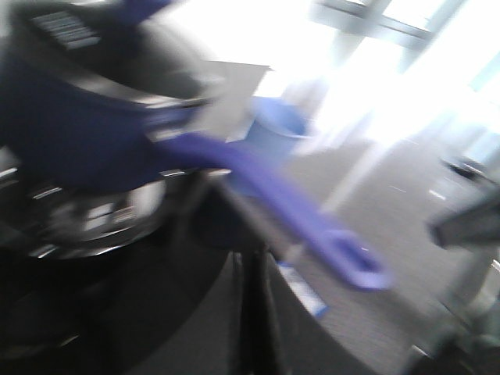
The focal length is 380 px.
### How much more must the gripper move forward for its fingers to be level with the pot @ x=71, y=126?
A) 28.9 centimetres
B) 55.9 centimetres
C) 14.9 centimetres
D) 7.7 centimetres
C

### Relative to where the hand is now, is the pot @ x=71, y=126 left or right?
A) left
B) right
A

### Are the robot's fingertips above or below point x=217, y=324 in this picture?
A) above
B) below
A

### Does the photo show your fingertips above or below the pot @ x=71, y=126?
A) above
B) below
B

